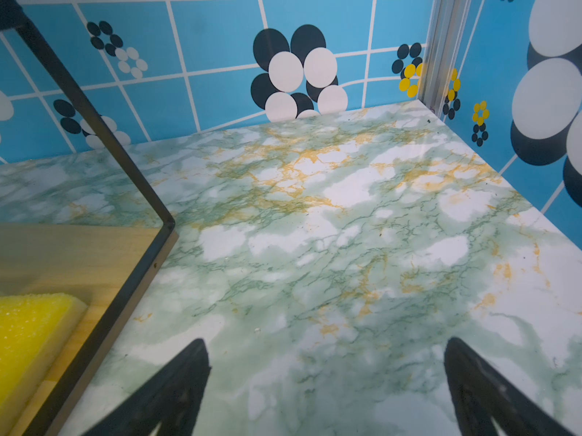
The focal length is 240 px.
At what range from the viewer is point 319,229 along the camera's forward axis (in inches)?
9.32

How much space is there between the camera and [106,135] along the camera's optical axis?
19.6cm

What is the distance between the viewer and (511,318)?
0.501 ft

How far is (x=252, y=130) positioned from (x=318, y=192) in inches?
7.13

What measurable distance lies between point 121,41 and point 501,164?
1.807 ft

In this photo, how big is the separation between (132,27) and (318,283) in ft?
1.333

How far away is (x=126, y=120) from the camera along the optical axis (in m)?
0.436

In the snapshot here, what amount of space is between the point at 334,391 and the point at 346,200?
163 millimetres

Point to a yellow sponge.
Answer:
[6,331]

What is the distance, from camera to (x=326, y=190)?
0.892 ft

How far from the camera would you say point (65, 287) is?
23.1 cm

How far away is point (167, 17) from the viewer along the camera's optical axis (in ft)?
1.154

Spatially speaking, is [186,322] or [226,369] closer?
[226,369]

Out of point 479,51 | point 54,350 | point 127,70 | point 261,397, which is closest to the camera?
point 261,397

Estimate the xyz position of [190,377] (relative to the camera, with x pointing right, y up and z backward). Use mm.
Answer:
(-34, -53, -93)

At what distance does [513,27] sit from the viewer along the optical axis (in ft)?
0.827

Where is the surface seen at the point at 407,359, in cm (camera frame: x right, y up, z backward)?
(7.7, -8.7, -15.2)

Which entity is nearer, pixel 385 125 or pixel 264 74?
pixel 385 125
